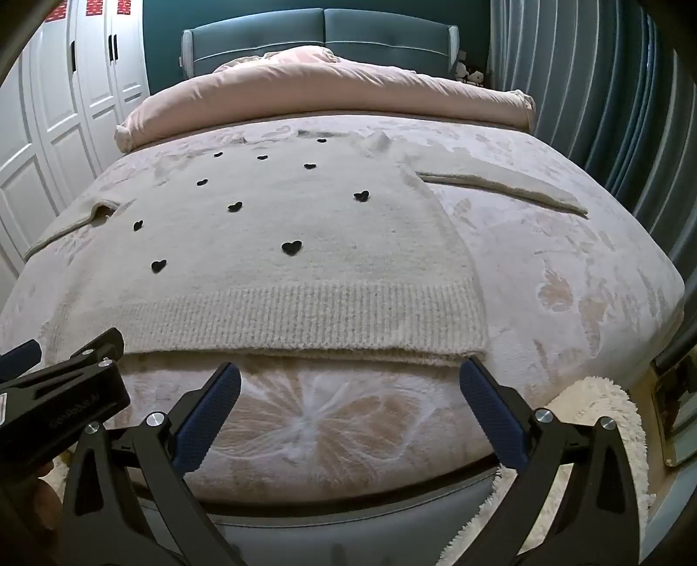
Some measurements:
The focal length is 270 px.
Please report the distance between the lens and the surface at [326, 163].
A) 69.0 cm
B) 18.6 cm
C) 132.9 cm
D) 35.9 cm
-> D
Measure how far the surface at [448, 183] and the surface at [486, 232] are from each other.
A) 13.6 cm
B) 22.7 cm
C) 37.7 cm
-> A
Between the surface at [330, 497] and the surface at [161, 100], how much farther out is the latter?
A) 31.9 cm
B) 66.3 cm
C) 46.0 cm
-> C
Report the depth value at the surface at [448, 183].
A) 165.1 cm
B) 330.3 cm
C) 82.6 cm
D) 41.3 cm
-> D
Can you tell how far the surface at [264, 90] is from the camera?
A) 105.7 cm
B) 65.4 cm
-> B
